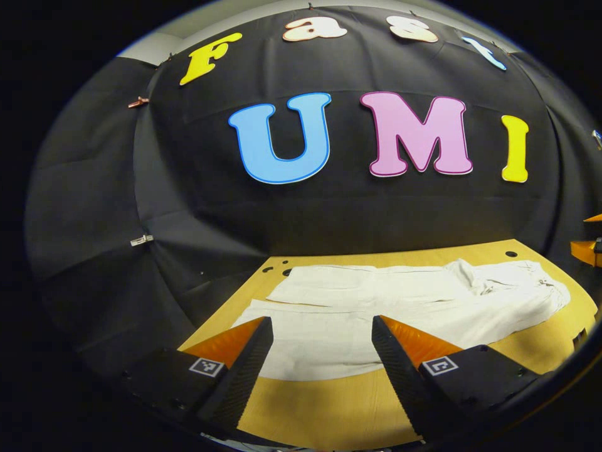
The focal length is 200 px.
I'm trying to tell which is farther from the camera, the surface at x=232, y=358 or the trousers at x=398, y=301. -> the trousers at x=398, y=301
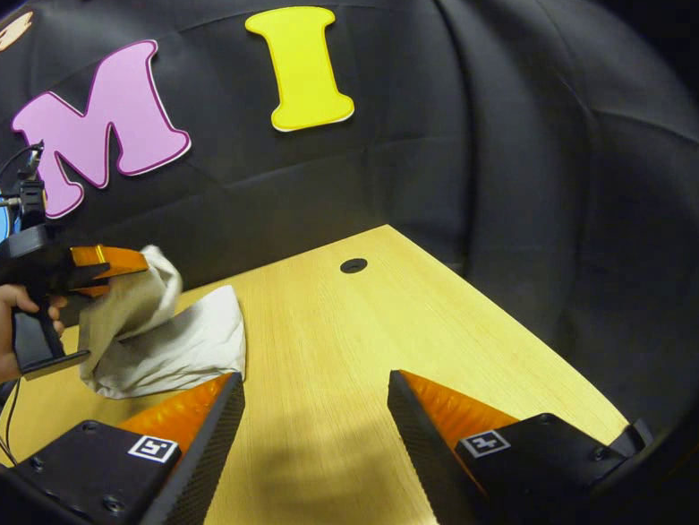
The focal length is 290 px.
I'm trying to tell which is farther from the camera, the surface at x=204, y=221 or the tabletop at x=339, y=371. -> the surface at x=204, y=221
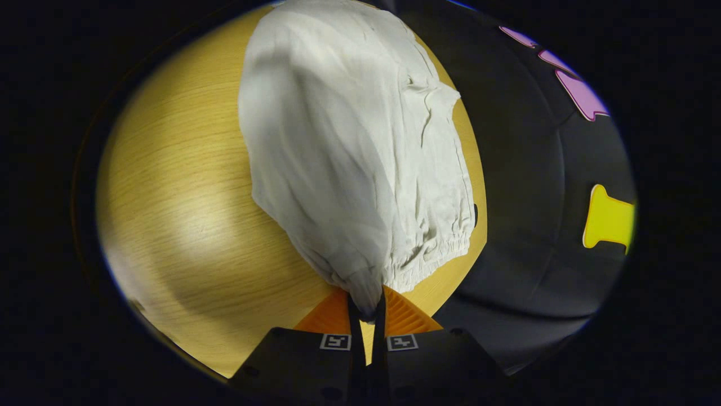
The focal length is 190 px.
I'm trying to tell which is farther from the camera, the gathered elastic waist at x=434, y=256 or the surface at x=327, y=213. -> the gathered elastic waist at x=434, y=256
